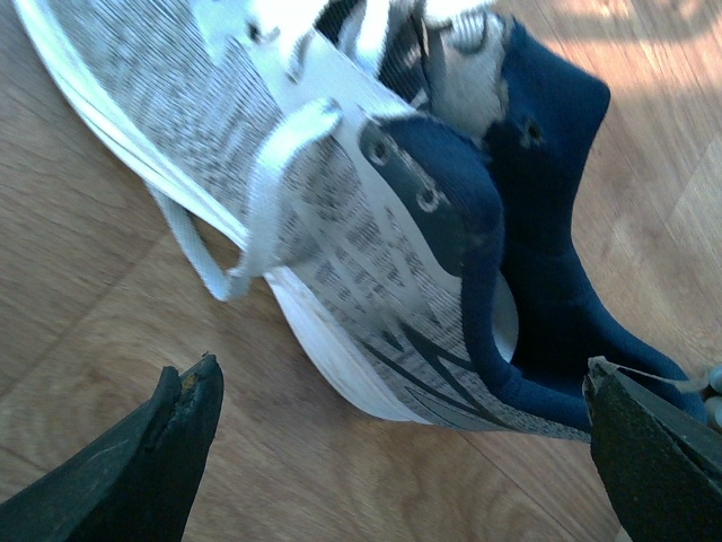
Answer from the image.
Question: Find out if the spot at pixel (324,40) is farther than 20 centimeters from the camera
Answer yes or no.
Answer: No.

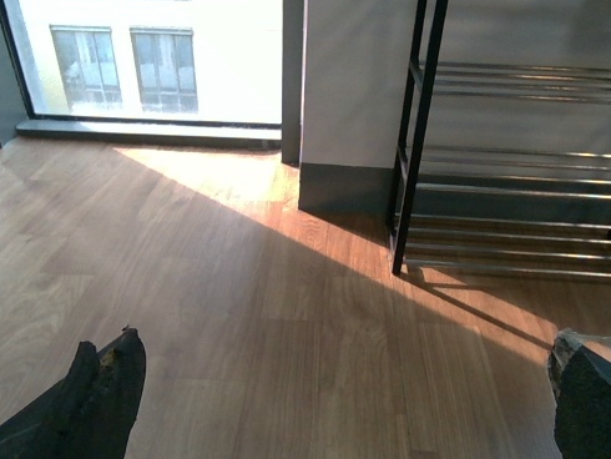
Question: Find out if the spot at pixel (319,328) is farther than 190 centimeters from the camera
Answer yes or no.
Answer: No.

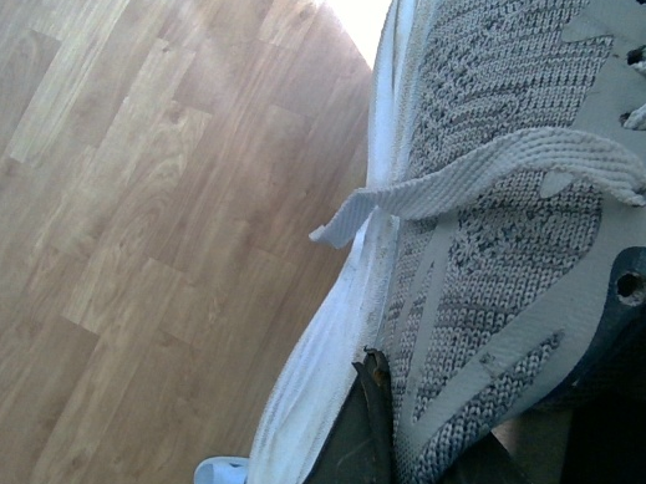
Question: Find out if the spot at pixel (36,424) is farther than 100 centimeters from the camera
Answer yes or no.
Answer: No.

